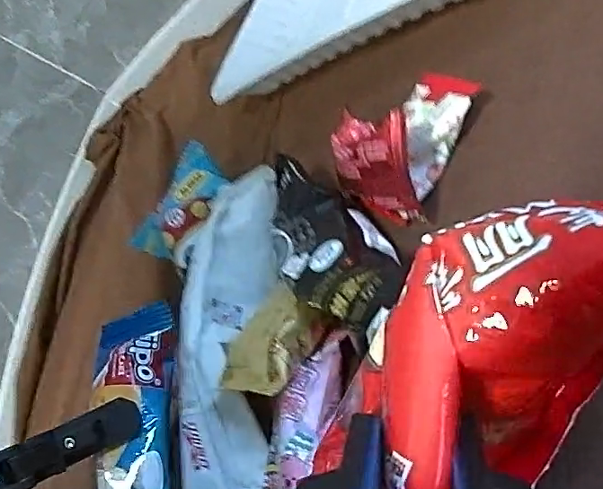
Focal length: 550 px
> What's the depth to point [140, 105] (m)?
0.685 meters
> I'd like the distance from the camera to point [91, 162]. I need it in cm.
71.8 centimeters
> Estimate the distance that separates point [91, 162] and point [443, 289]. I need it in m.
0.701 meters
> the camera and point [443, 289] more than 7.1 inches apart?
no
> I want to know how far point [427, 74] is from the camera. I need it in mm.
264 millimeters
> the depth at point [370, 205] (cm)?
23.6 centimeters
